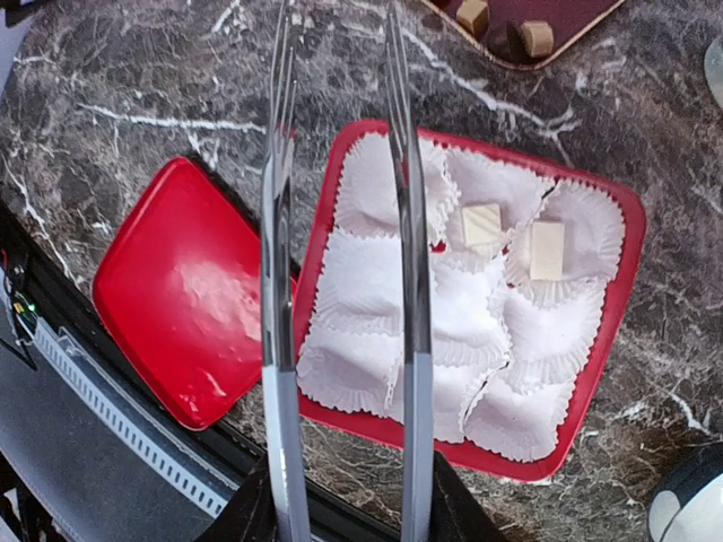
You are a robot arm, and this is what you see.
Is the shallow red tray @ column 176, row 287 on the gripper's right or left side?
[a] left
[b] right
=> [a]
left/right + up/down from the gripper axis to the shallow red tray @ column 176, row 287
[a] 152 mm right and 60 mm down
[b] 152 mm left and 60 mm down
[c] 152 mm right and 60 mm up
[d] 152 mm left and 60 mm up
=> [b]
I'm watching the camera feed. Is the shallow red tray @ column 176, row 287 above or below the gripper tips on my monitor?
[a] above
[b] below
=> [a]
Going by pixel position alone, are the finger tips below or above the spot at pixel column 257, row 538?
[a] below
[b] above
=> [b]
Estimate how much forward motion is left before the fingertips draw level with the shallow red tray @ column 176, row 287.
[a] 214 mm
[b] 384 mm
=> [a]
